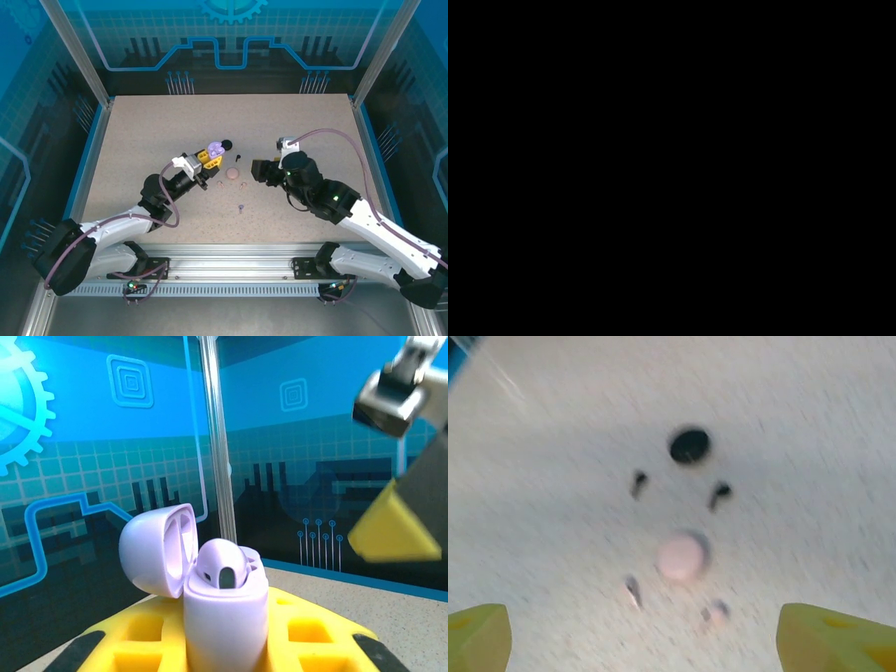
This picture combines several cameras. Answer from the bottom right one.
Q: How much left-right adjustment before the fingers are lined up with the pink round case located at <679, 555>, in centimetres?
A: 3.9 to the right
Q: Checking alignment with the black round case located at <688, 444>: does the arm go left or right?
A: right
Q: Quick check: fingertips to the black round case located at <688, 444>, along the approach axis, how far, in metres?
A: 0.350
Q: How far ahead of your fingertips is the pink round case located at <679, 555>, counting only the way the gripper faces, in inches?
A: 9.3
